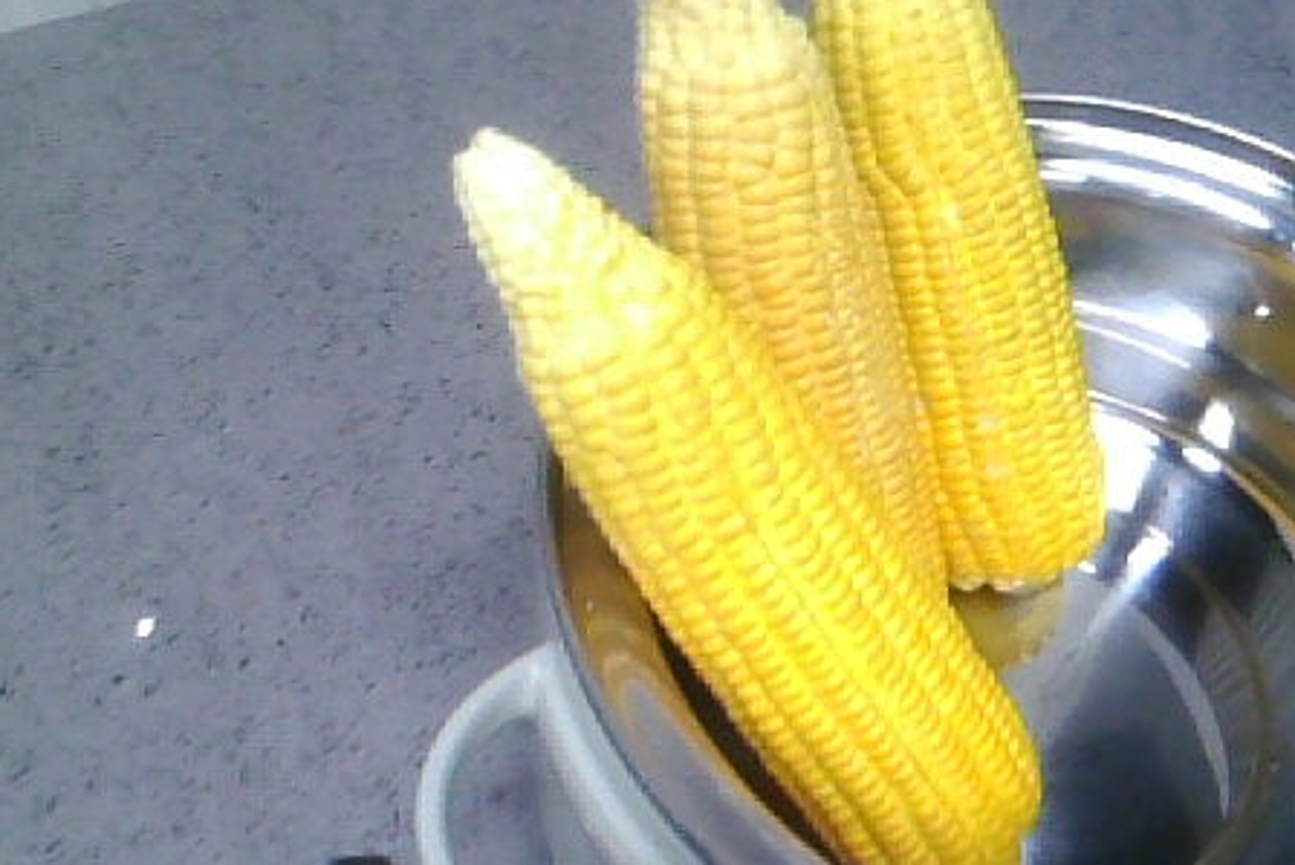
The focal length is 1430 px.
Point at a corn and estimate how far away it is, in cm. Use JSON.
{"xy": [839, 661], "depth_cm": 27.3}
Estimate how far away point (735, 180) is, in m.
0.275
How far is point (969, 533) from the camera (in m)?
0.348
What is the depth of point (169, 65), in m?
0.529
